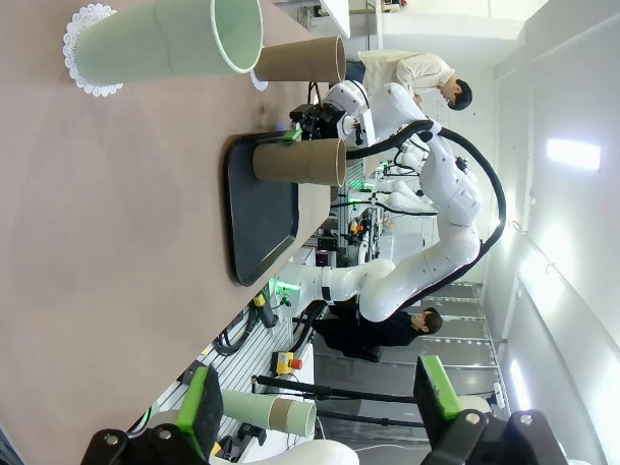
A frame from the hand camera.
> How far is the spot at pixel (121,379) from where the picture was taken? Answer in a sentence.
From the lens, the spot at pixel (121,379) is about 0.4 m away.
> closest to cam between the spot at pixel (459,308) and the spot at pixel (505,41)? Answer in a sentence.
Of the spot at pixel (459,308) and the spot at pixel (505,41), the camera is closer to the spot at pixel (505,41).
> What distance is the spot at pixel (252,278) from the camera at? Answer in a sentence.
Relative to the camera, the spot at pixel (252,278) sits at a depth of 0.7 m.
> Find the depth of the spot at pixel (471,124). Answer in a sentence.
The image puts the spot at pixel (471,124) at a depth of 4.8 m.
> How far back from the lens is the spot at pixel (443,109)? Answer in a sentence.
The camera sees the spot at pixel (443,109) at a depth of 4.9 m.
